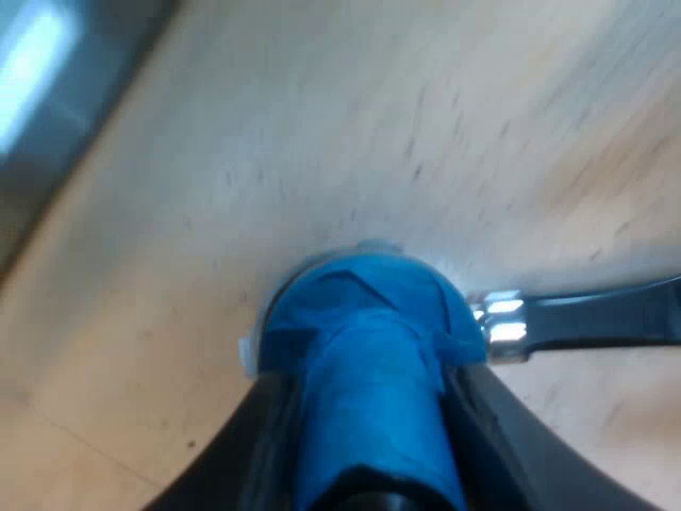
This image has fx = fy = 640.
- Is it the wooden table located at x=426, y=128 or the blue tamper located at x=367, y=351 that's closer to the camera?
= blue tamper
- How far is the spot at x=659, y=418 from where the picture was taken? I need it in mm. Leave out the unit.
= 242
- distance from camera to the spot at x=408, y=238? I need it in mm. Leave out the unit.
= 245
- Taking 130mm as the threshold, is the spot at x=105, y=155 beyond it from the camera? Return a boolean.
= True
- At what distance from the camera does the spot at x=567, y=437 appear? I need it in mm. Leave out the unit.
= 241
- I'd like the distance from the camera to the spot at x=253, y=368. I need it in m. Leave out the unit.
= 0.240
